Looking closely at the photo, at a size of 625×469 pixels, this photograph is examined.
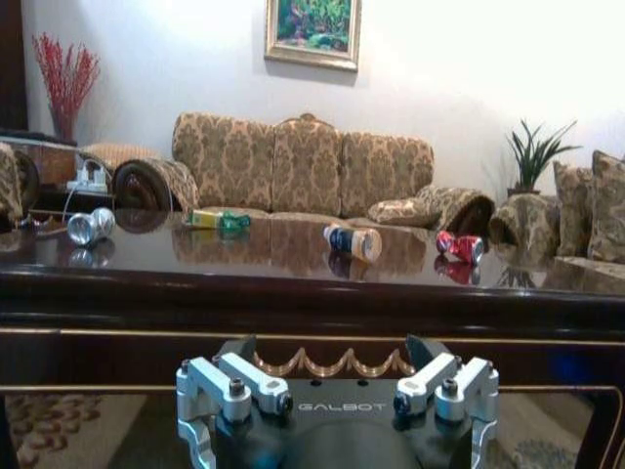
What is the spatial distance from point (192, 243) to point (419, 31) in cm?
267.8

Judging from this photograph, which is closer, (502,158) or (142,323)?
(142,323)

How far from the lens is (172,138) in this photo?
2.373 m

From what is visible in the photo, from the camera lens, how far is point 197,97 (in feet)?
8.602

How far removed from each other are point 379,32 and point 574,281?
2.380 m

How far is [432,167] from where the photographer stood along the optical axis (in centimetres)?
258.3

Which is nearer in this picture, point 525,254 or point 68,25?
point 525,254

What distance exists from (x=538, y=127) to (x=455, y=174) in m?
0.896

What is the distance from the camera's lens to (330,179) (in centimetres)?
248.4

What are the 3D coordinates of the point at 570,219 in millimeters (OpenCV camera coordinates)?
(1332, -80, 1636)

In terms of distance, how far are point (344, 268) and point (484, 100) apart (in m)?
2.820

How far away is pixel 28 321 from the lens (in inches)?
24.78

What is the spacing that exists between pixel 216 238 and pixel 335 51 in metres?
2.216

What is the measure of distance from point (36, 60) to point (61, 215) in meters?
1.340

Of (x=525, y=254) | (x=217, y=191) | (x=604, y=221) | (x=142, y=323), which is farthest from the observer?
(x=217, y=191)

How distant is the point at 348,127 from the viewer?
280.1 cm

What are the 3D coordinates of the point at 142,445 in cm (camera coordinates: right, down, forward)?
(-56.3, 49.9, 101.6)

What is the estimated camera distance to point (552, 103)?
3002 millimetres

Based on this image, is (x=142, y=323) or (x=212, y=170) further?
(x=212, y=170)

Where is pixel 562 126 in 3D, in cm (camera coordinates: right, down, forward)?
(239.7, -82.3, 303.8)

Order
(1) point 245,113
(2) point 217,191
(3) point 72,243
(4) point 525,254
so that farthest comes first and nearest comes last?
(1) point 245,113
(2) point 217,191
(4) point 525,254
(3) point 72,243

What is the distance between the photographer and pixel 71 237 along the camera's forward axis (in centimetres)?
72.1

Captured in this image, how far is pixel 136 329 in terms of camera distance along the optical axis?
660 mm
